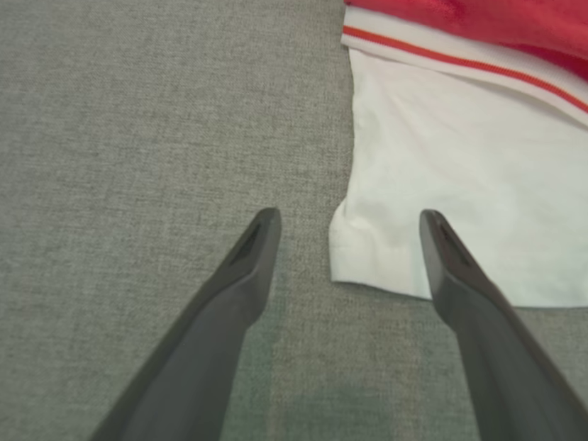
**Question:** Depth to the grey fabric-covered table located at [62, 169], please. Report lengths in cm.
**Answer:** About 13.3 cm.

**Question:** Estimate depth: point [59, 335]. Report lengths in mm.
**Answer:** About 115 mm.

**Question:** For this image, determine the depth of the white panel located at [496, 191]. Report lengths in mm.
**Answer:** About 118 mm from the camera.

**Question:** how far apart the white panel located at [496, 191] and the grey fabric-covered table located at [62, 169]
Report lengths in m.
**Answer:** About 0.158 m apart.

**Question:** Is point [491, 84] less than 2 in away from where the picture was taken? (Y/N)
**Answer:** N

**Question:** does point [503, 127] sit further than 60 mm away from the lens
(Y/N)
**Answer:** Y

